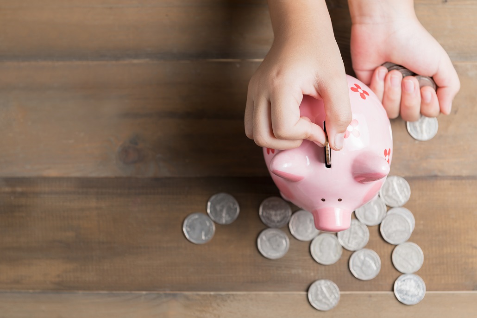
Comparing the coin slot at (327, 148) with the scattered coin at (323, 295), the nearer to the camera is the coin slot.
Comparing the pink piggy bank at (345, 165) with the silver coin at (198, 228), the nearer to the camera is the pink piggy bank.
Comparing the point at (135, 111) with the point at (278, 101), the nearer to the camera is the point at (278, 101).
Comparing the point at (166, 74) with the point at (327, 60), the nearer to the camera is the point at (327, 60).
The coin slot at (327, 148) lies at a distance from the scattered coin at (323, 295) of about 14.5 cm.
